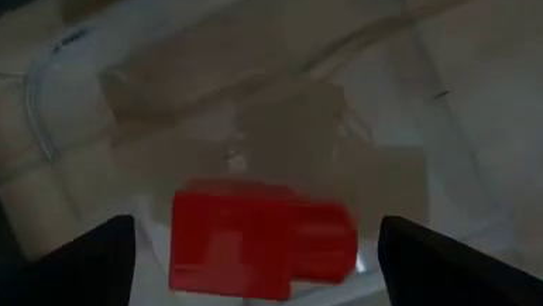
Operator: please estimate depth for the spot at pixel 107,109
Robot: about 17.4 cm
Operator: What depth would a depth sensor at the camera report for the chunky red plastic brick near 261,239?
Robot: about 14.3 cm
Operator: How do the spot at pixel 162,131 and the spot at pixel 318,212 compare, which is closer to the camera?
Robot: the spot at pixel 318,212
Operator: Need depth of the spot at pixel 274,75 from the camera.
Robot: about 17.1 cm
Operator: How far is the spot at pixel 261,253 from me, looking through this camera?
Robot: about 14.3 cm
Operator: How far does the camera sit from the spot at pixel 212,40?
Robot: about 17.0 cm
Operator: Estimate depth: the spot at pixel 120,230.
Robot: about 9.4 cm
